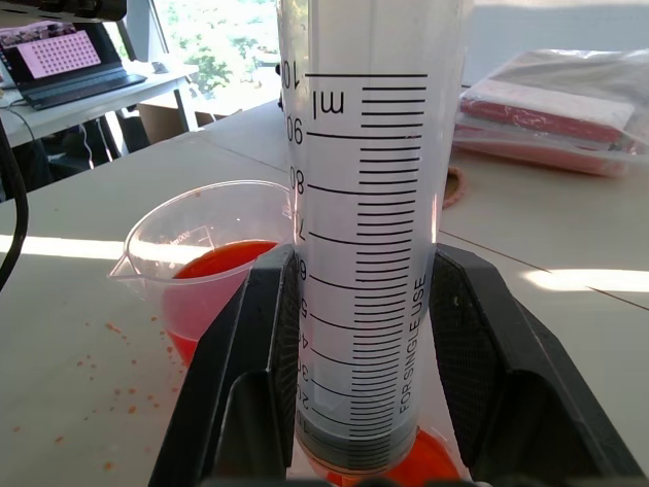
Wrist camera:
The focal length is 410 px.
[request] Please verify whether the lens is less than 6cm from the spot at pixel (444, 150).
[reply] no
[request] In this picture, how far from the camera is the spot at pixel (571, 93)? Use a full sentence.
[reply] The scene depth at the spot at pixel (571, 93) is 44.8cm.
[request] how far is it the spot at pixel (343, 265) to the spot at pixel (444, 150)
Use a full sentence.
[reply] As the crow flies, the spot at pixel (343, 265) to the spot at pixel (444, 150) is 2.9cm.
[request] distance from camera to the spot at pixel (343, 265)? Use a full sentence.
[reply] The image puts the spot at pixel (343, 265) at a depth of 8.1cm.
